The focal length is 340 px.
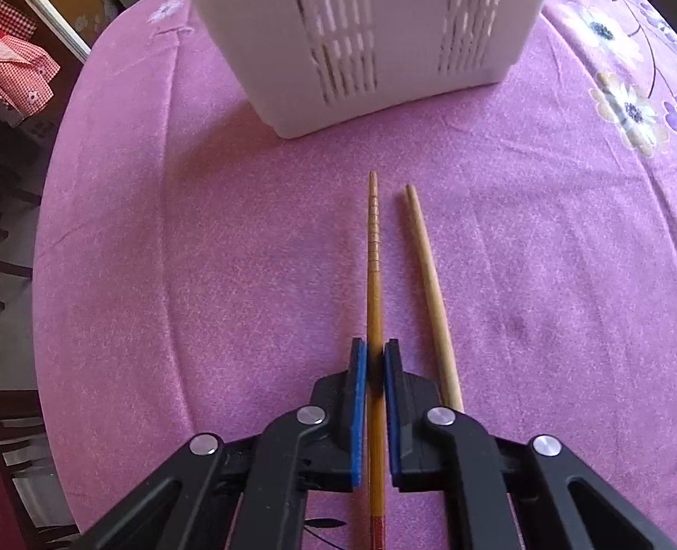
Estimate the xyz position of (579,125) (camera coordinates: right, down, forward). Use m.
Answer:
(0.129, -0.081, 0.138)

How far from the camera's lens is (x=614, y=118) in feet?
0.442

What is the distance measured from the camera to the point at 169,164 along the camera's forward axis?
0.171 metres

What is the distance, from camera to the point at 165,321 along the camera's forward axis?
153mm

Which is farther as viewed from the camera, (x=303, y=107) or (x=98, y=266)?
(x=98, y=266)

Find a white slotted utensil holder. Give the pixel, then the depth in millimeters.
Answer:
(370,15), 94 millimeters

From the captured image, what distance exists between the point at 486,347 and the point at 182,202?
6.39 inches

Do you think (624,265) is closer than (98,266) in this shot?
Yes

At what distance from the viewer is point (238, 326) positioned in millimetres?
147

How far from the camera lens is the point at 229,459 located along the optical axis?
0.230 feet

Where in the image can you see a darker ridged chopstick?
[375, 259]

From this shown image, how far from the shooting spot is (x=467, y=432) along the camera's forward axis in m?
0.070

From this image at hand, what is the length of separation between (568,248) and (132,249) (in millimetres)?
222

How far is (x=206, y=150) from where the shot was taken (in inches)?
6.61

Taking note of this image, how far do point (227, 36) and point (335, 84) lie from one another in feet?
0.180

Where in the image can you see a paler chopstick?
[430, 286]

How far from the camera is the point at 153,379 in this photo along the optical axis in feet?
0.488

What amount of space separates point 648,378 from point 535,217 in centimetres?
10.3

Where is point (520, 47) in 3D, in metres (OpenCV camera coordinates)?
(0.085, -0.111, 0.121)

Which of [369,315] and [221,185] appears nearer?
[369,315]
